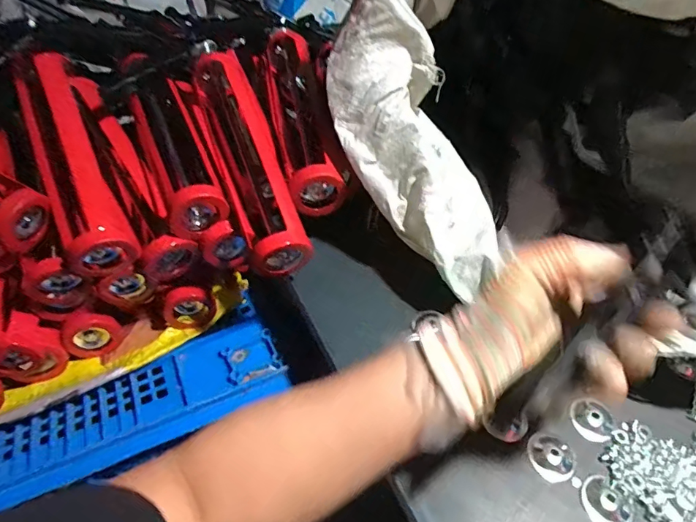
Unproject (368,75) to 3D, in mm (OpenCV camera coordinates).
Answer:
(17, -156, 399)

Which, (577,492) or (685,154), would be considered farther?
(685,154)

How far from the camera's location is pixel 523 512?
12.52 inches

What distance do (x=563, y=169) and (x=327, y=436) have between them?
14.19 inches

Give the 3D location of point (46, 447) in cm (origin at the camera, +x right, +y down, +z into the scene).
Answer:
(-28.1, 17.4, 44.3)

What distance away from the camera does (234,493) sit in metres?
0.28

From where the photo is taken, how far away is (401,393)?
28.0 cm

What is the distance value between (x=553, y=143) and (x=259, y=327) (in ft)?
1.19

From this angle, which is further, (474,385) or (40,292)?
(40,292)

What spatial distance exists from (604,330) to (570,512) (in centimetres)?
13.5

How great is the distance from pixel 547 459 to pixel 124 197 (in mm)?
467

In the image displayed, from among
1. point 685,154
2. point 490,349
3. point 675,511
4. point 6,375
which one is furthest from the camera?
point 6,375

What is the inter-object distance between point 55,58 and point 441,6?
15.51 inches

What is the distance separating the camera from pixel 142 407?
46.9 cm

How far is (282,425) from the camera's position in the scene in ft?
0.95

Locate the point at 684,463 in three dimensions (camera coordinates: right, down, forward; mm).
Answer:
(238, 143, 336)

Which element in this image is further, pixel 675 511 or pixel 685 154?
pixel 685 154

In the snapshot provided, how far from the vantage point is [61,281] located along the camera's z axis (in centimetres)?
43.9

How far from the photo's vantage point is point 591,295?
26.4 cm

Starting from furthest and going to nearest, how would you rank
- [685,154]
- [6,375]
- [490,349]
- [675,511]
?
[6,375]
[685,154]
[675,511]
[490,349]

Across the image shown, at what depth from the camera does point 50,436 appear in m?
0.45

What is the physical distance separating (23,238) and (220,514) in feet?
1.08

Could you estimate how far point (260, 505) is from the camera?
277 mm
